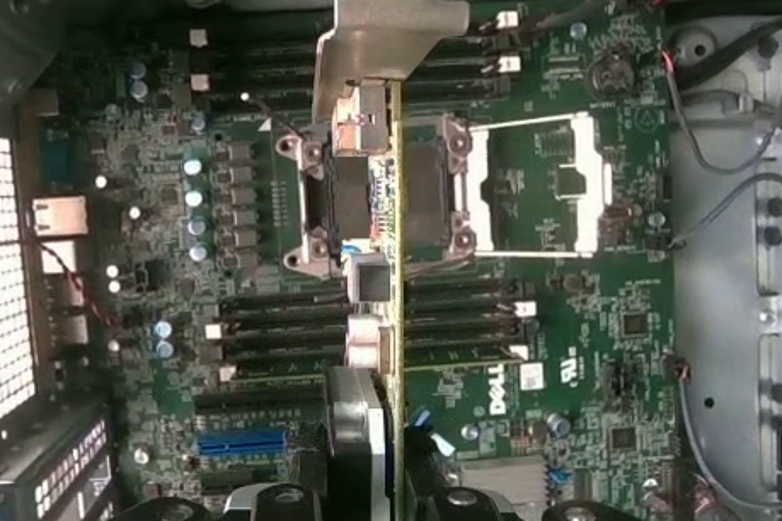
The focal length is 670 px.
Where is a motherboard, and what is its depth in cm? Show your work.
Location: (237, 234)
Opposite edges: (89, 277), (670, 262)
Size in pixels = sqrt((670 - 89)**2 + (277 - 262)**2) = 581 px
Real size ~ 28.7 cm
Depth = focal length * real size / size in pixels = 670 * 28.7 / 581 = 33.1 cm
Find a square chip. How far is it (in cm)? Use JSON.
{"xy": [624, 438], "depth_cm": 34.0}
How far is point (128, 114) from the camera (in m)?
0.324
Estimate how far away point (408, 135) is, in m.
0.325
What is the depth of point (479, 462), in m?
0.335
